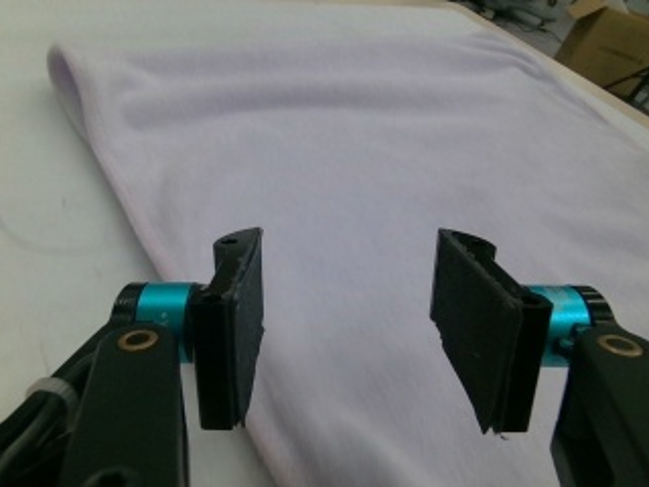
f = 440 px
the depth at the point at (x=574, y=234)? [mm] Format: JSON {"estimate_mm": 247}
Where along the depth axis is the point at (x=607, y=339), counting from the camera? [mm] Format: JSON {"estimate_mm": 70}
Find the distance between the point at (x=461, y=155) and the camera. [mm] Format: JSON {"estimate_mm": 275}
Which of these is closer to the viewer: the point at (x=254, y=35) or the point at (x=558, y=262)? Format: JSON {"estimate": "point at (x=558, y=262)"}
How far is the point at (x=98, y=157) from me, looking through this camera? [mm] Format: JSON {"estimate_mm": 188}
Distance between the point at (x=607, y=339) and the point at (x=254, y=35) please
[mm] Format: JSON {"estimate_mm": 316}
